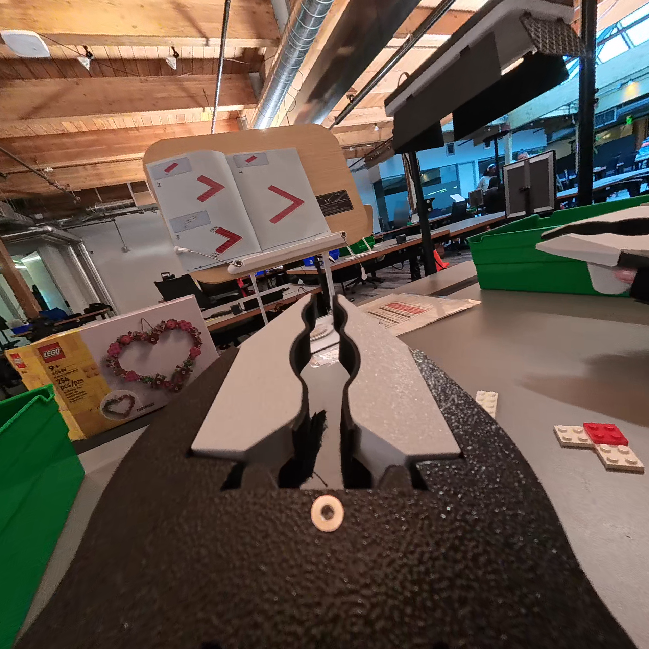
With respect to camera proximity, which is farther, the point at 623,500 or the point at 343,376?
the point at 343,376

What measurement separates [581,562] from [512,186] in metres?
2.095

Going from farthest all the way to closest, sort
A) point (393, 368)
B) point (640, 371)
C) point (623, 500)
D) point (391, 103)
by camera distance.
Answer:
point (391, 103) > point (640, 371) > point (623, 500) > point (393, 368)

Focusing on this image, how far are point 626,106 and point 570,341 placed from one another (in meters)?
7.928

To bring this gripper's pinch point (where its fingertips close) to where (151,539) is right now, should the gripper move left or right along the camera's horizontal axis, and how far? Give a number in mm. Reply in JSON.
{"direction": "left", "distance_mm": 30}

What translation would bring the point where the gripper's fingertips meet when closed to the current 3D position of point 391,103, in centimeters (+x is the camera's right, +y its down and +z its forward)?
(14.4, -46.0, 43.5)

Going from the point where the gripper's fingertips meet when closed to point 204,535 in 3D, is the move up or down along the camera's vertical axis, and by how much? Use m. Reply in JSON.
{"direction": "down", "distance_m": 0.051}

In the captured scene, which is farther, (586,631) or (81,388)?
(81,388)

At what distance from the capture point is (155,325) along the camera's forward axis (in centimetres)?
37.9

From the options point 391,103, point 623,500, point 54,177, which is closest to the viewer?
point 623,500

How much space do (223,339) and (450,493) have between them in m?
1.835

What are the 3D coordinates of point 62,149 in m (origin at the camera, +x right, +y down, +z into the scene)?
(-3.918, -2.618, 4.075)

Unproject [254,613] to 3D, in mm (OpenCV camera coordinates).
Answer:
(-10, 41, 39)

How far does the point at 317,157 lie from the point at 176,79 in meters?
4.611

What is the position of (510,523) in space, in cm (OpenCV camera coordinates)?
(3.6, 3.8, 5.2)

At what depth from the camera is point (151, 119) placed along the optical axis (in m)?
4.281

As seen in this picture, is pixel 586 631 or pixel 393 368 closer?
pixel 586 631

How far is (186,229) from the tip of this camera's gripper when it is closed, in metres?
0.354

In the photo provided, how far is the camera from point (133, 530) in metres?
0.051

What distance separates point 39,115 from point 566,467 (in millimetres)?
5134

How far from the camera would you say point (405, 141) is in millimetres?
585

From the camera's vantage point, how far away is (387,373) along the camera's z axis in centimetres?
8.6

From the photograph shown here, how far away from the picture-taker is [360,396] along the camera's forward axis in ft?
0.255

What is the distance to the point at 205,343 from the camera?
0.412 metres

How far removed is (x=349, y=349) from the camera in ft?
0.329

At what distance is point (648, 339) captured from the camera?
263 mm

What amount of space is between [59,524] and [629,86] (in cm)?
828.5
